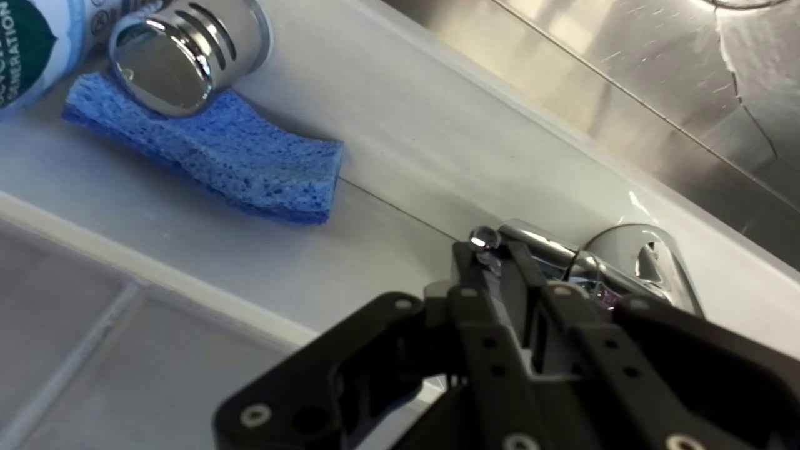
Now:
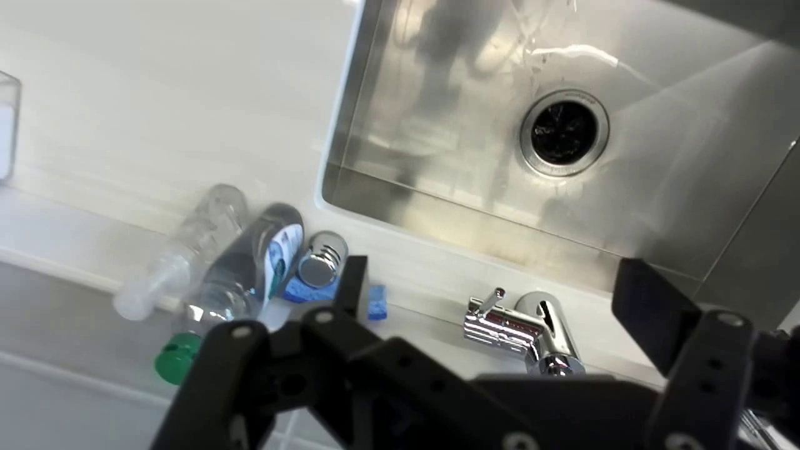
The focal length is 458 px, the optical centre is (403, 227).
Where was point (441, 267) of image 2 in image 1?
[472, 131]
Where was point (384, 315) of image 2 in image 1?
[320, 215]
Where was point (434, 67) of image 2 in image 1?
out of view
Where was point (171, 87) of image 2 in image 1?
out of view
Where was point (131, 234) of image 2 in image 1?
out of view
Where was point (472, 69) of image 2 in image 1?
out of view
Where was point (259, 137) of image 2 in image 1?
out of view
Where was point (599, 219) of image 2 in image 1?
[743, 106]
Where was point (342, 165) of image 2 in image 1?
out of view
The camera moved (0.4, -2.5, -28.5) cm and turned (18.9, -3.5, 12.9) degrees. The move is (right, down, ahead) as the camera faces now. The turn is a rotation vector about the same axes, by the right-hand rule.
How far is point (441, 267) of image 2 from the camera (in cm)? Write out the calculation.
Match in image 1: (472, 131)
Lens distortion: small
With the camera's turn undone = (472, 131) rotated by (-18.9, 3.5, -12.9) degrees = (493, 266)
Parallax in x = 493 - 441 = 52 px
Pixels from centre = 493 - 403 = 90 px
Depth = (focal length × move right - pixels from centre × move ahead) / parallax = (458 × 0.4 - 90 × (-28.5)) / 52 = (183.2 - (-2565)) / 52 = 2748.2 / 52 = 52.8 cm
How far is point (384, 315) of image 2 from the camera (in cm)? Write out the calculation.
Match in image 1: (320, 215)
Lens distortion: small
With the camera's turn undone = (320, 215) rotated by (-18.9, 3.5, -12.9) degrees = (362, 386)
Parallax in y = 386 - 315 = 71 px
Pixels from centre = 386 - 227 = 159 px
Depth = (focal length × move down - pixels from centre × move ahead) / parallax = (458 × (-2.5) - 159 × (-28.5)) / 71 = (-1145 - (-4531.5)) / 71 = 3386.5 / 71 = 47.7 cm
